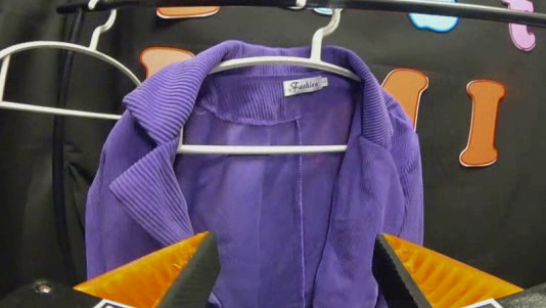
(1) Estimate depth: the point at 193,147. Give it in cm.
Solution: 28.8
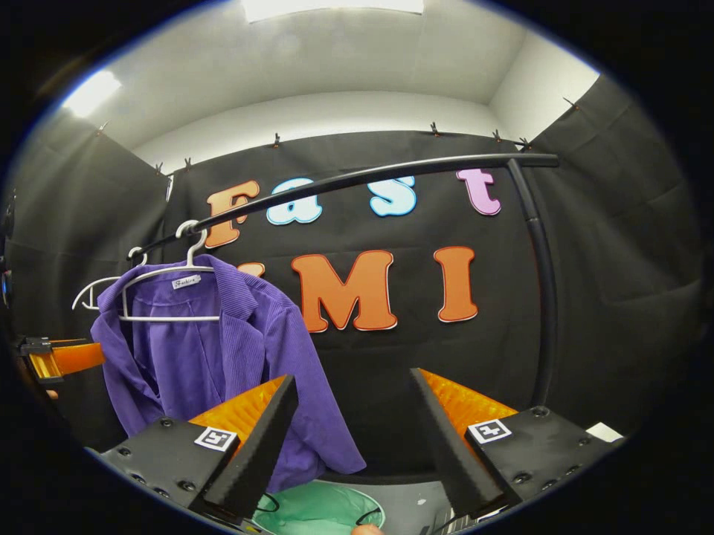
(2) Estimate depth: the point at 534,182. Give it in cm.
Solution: 90.7
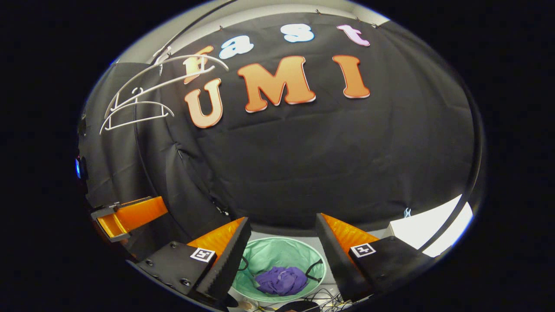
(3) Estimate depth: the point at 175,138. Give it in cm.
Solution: 74.4
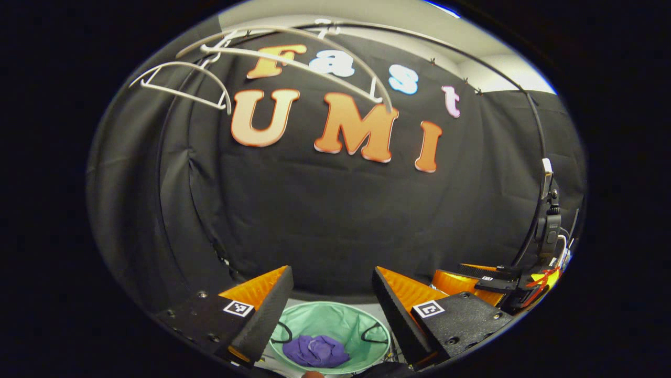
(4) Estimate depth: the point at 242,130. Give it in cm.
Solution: 66.3
